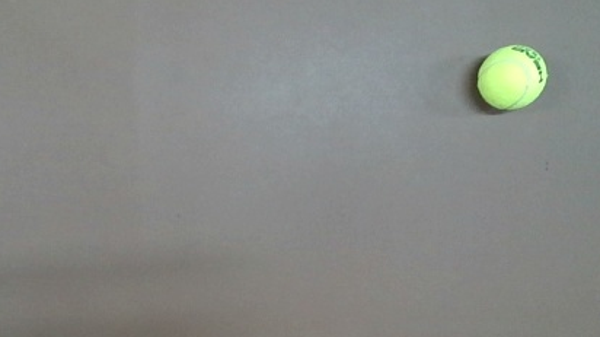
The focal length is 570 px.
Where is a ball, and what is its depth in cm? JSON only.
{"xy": [513, 73], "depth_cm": 57.8}
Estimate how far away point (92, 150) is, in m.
0.659
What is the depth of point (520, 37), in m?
0.628
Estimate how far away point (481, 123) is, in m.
0.642
